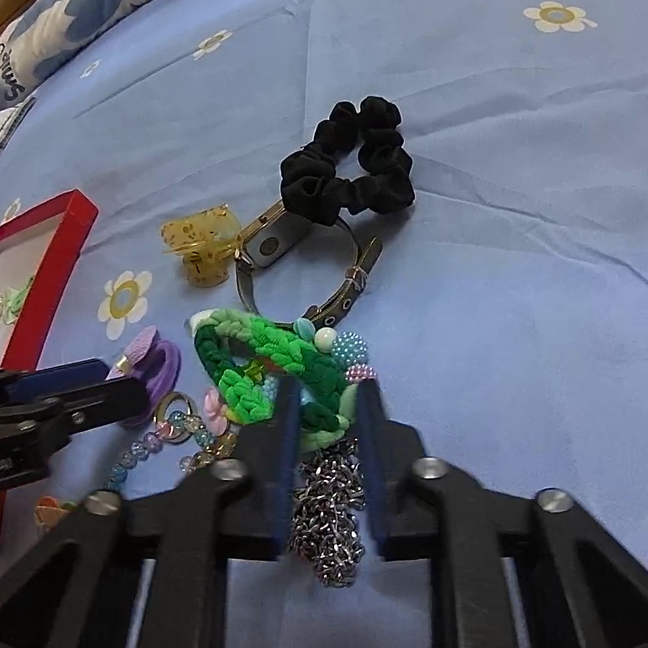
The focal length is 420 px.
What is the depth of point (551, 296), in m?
0.14
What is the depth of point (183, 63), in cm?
37.7
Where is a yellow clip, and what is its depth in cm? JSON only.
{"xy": [204, 237], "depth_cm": 19.6}
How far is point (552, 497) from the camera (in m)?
0.06
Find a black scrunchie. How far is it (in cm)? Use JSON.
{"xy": [312, 192], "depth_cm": 17.3}
